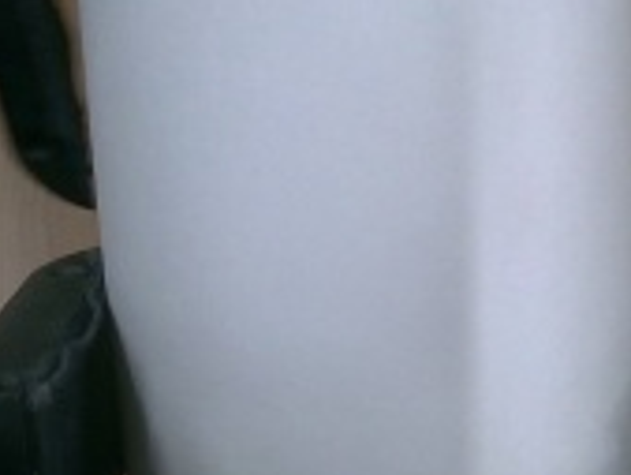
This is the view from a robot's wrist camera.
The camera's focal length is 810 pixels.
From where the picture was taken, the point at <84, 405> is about 72 mm away.
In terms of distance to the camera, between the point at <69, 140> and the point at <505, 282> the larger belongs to the point at <69, 140>.
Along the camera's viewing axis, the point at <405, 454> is 67 mm out.
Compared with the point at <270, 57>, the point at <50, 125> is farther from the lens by 41 mm.
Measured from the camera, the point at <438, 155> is 66 mm away.
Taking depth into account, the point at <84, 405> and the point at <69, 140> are 48 mm apart.
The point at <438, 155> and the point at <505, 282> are 12 mm apart.
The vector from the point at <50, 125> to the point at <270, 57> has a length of 52 mm.
